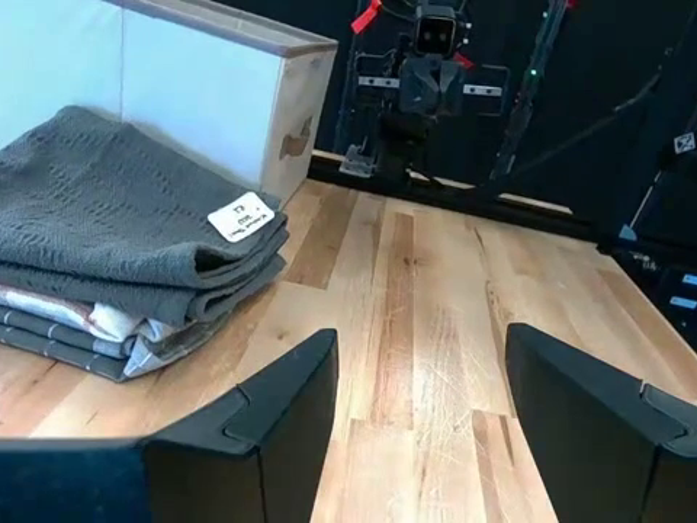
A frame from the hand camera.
jaw tips to the white box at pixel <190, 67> forward along the approach axis = 34.3 centimeters
the small white tag at pixel <246, 215> horizontal side vs hand = left
required lateral move for the cloth at pixel <90, 201> = left
horizontal and vertical end effector correction for the white box = left by 18.2 centimeters, up by 7.9 centimeters
end effector approach distance the cloth at pixel <90, 201> = 27.1 centimeters
the small white tag at pixel <246, 215> z-depth = 40.3 centimeters
